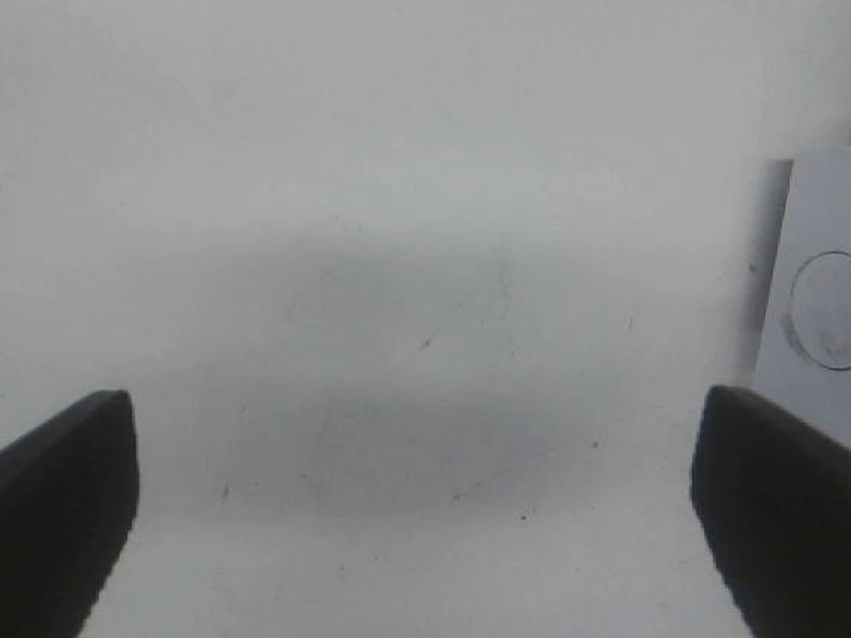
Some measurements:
Prompt: Is the fingertip distance to the round button shorter than 30 centimetres? Return a boolean.
Response: True

